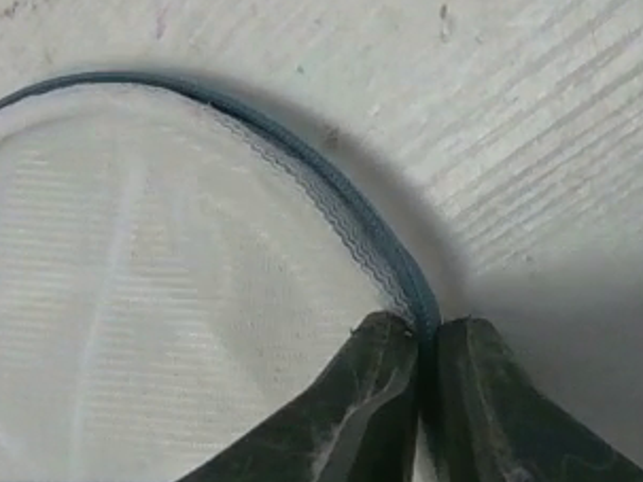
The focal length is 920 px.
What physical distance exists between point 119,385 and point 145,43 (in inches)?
2.76

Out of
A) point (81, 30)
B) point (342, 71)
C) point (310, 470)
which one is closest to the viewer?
point (310, 470)

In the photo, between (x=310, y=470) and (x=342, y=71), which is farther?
(x=342, y=71)

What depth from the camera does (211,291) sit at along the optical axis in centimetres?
18.0

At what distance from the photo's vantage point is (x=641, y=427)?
0.137 m

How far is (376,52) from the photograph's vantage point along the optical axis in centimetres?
14.9

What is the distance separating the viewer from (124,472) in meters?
0.201

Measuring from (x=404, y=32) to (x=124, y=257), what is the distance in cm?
7.7

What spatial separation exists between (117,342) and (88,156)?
0.038m

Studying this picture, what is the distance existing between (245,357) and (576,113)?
8.0cm

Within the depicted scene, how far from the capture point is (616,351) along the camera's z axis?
0.448 feet

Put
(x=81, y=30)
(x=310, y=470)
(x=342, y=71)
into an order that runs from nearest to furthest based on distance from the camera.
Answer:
(x=310, y=470) < (x=342, y=71) < (x=81, y=30)

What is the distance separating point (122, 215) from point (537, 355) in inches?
3.48

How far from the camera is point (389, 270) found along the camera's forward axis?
15.4 cm

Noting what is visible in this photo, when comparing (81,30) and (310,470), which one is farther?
(81,30)

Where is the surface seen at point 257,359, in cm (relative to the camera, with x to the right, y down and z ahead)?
(-1.1, 2.2, 17.6)

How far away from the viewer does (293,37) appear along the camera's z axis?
15.8cm

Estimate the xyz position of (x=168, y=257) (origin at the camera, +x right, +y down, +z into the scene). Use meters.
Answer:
(-0.029, 0.003, 0.184)

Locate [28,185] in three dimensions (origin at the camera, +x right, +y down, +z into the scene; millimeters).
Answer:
(-60, -12, 201)

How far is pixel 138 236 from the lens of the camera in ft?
0.613

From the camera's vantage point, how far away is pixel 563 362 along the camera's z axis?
5.59 inches
